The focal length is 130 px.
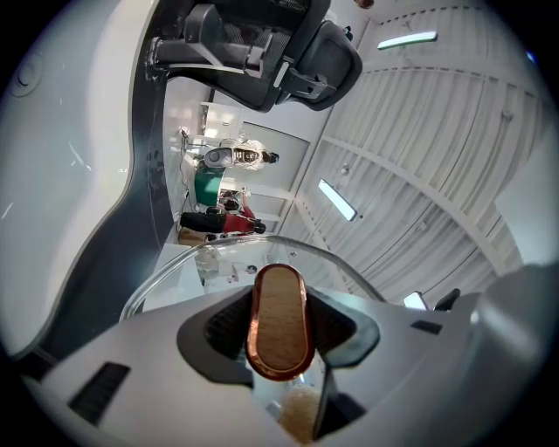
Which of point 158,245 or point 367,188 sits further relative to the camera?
point 367,188

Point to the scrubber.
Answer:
(300, 416)

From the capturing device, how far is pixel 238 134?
243.0 cm

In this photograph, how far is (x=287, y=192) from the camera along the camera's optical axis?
12.894 ft

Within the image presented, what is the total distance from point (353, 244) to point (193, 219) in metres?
2.685

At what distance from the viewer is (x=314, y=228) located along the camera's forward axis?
9.888 ft

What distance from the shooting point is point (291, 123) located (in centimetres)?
261.3

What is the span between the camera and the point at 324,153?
3.002 meters

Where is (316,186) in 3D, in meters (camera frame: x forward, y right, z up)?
(3.245, 0.961, 0.893)

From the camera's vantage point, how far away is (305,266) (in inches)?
130.03

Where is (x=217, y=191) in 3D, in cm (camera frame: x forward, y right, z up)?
(259.4, -131.2, 62.4)

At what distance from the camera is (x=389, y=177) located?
1.524m

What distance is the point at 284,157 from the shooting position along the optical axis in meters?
3.218

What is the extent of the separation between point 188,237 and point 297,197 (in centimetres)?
301.8

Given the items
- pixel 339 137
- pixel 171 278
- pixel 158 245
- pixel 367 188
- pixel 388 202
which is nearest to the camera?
pixel 158 245

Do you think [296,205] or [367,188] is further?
[296,205]

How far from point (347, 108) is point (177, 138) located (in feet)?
11.096

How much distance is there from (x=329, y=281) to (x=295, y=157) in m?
3.093
